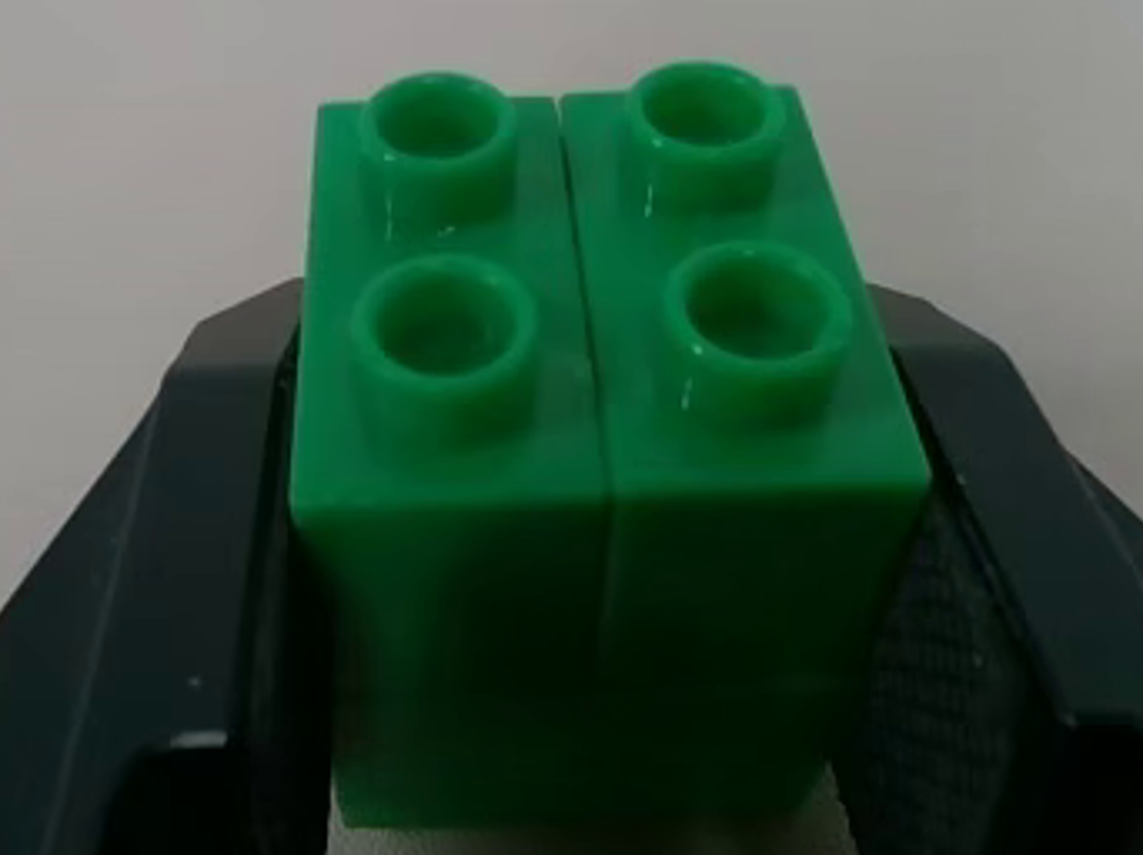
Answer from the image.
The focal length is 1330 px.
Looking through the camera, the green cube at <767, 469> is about 64 millimeters away.
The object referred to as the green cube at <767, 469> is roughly 36 millimeters long.
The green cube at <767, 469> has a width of 16 millimeters.
